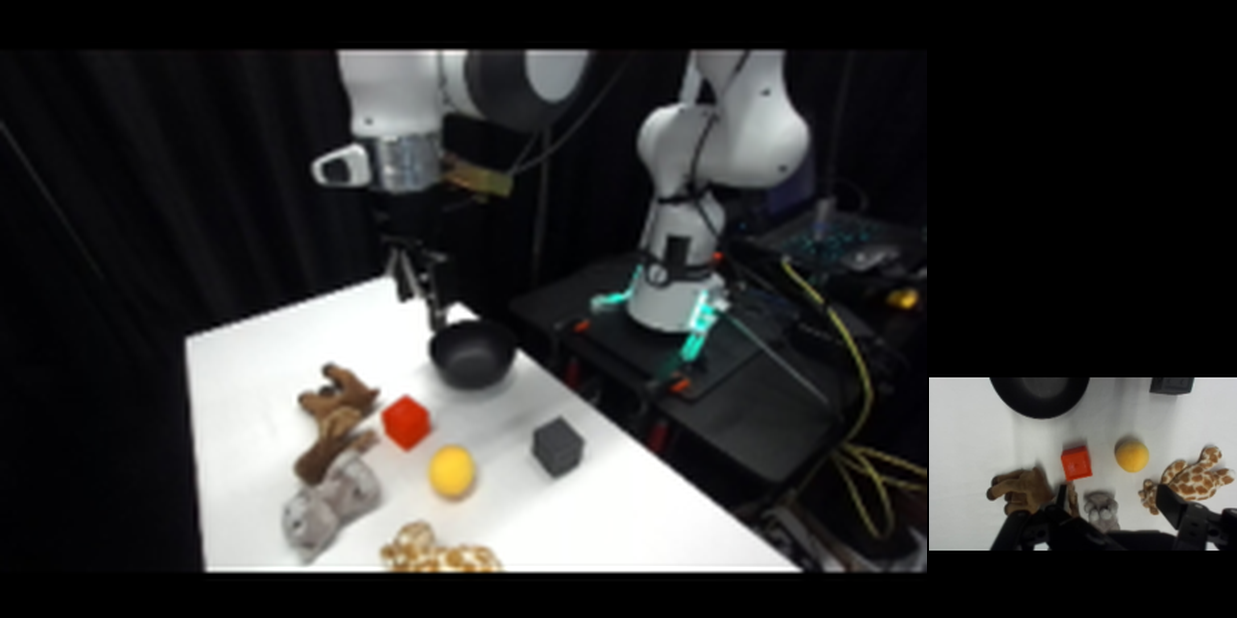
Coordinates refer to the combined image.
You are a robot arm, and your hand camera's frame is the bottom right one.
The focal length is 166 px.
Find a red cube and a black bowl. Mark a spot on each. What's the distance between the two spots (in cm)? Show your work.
Red cube: at (1076, 461), depth ≈ 34.5 cm
Black bowl: at (1039, 395), depth ≈ 35.2 cm
Offset in the image plane ≈ 16.1 cm
Depth offset = 35.2 − 34.5 = 0.7 cm
Distance = √(offset in the image plane² + depth offset²) = √(16.1² + 0.7²) = 16.1 cm
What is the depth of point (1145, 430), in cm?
37.9
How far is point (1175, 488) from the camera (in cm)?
37.7
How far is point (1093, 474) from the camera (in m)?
0.409
